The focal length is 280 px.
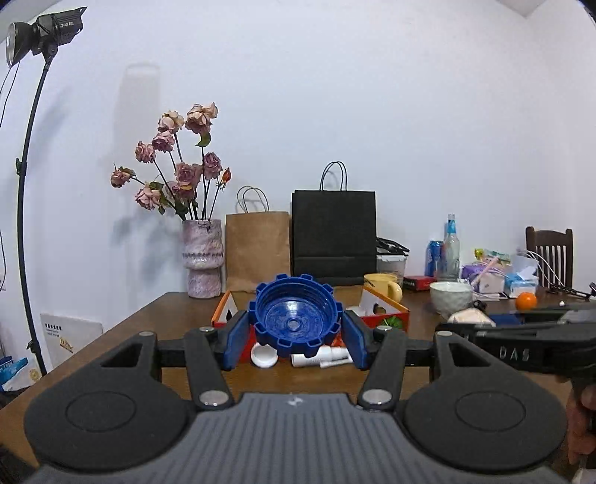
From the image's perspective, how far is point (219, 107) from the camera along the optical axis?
872 millimetres

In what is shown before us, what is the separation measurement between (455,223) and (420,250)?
7.41 inches

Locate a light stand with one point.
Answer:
(21, 193)

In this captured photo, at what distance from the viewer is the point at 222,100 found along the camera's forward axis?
34.25 inches

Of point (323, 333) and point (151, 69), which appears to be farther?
point (151, 69)

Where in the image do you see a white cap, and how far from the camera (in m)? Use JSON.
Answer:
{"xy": [263, 357], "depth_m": 0.401}

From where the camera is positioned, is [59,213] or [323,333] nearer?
[323,333]

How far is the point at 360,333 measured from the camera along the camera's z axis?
0.381 feet

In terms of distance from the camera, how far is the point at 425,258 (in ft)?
3.151

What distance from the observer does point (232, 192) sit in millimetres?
899

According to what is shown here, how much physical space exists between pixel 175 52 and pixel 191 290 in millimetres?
936

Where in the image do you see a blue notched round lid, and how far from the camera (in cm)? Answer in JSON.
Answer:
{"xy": [296, 320], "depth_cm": 15.7}

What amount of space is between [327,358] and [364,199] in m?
0.548

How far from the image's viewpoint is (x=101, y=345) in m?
0.412

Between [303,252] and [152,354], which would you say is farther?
[303,252]

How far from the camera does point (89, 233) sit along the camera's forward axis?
0.872 meters

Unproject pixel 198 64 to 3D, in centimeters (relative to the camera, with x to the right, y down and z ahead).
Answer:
(-37.8, -70.6, 84.9)

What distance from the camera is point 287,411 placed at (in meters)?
0.055

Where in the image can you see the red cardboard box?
[386, 313]

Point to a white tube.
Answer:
(320,359)

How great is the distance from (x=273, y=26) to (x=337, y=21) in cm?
26.7

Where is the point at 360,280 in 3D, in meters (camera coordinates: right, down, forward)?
(0.191, 0.096, 0.826)
